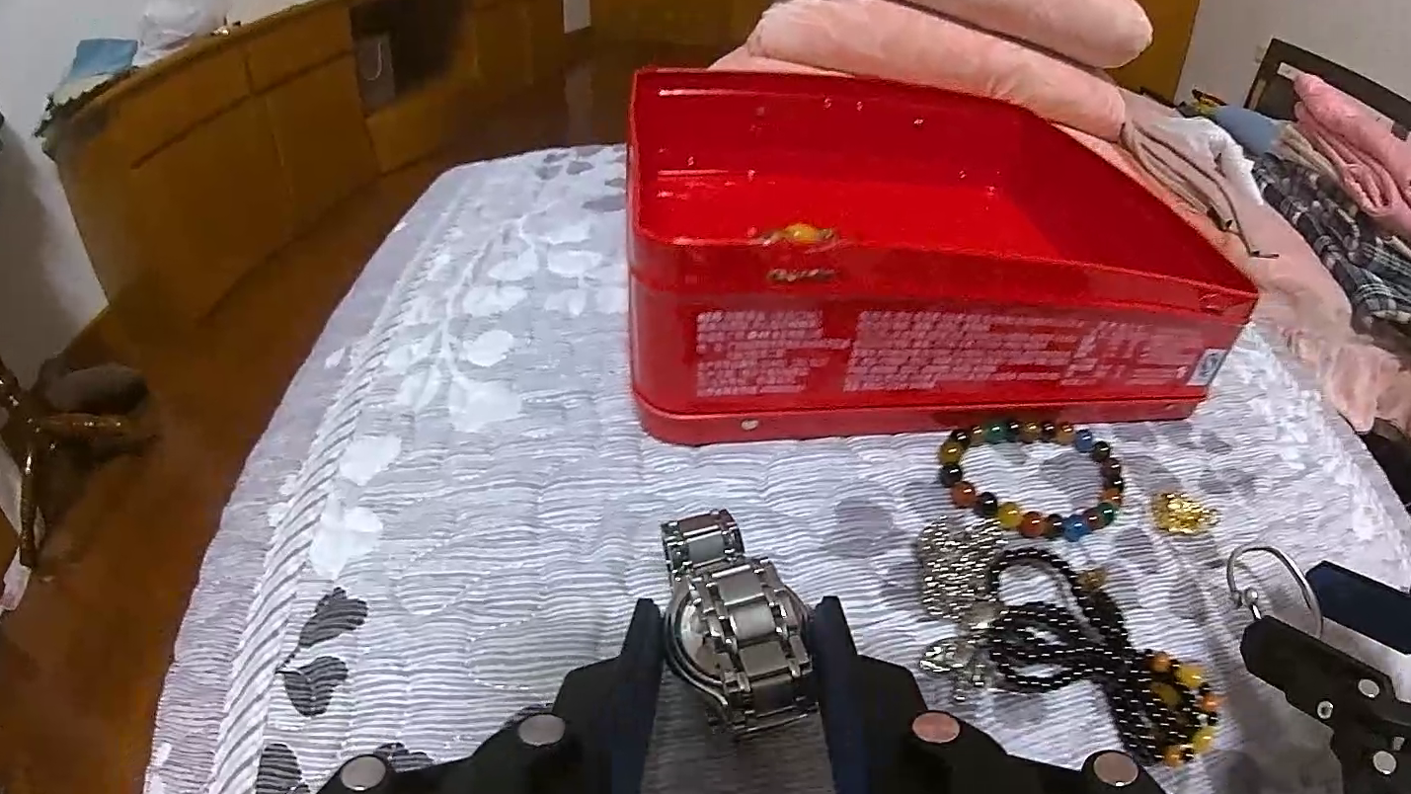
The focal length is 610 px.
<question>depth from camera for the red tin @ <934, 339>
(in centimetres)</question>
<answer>Estimated at 16.7 centimetres.</answer>
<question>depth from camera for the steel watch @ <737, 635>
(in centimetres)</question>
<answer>Estimated at 10.6 centimetres.</answer>
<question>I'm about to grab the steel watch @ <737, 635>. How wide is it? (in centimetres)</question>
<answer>Just about 2.7 centimetres.</answer>
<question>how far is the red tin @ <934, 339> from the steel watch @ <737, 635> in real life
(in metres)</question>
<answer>They're about 0.106 metres apart.</answer>
